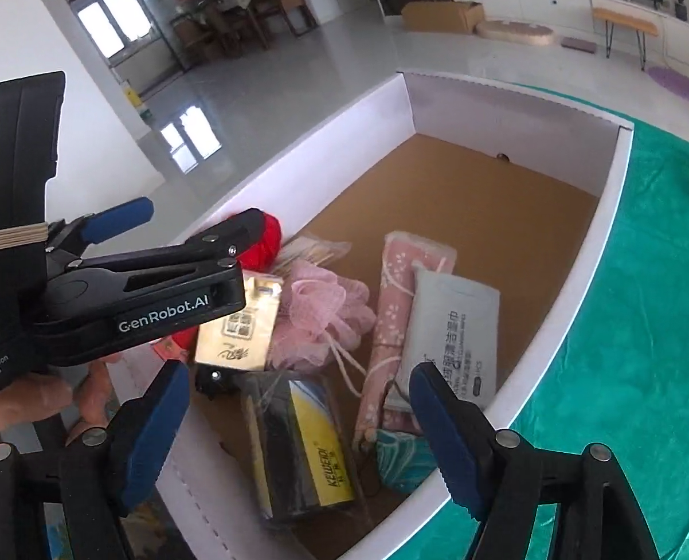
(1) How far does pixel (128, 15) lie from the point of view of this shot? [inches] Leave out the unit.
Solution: 110.1
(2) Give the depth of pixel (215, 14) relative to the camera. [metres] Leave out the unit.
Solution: 2.977
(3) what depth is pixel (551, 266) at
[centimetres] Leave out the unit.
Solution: 28.3
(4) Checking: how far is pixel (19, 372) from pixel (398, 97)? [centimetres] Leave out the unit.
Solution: 45.9
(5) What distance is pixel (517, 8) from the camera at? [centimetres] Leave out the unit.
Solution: 180.1
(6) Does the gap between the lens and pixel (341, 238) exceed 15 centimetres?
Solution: yes
